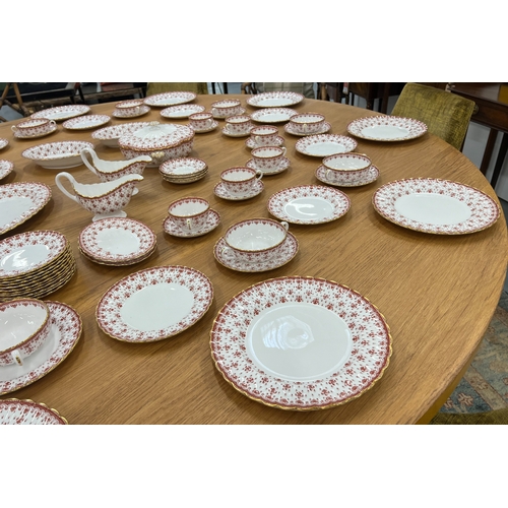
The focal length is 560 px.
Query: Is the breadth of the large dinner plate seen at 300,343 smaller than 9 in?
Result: no
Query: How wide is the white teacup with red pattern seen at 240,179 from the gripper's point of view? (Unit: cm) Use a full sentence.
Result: To grasp the white teacup with red pattern seen at 240,179, the gripper must open about 9.7 cm.
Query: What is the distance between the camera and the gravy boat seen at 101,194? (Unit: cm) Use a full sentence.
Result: Seen from the camera, the gravy boat seen at 101,194 lies at a depth of 127.5 cm.
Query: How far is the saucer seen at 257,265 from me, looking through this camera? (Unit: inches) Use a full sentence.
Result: The saucer seen at 257,265 is at a depth of 42.3 in.
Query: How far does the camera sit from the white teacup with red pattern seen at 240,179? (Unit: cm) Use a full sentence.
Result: The estimated depth of the white teacup with red pattern seen at 240,179 from the camera is 138.1 cm.
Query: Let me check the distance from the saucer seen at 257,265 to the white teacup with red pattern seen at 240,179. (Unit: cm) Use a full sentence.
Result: The saucer seen at 257,265 and the white teacup with red pattern seen at 240,179 are 37.1 cm apart.
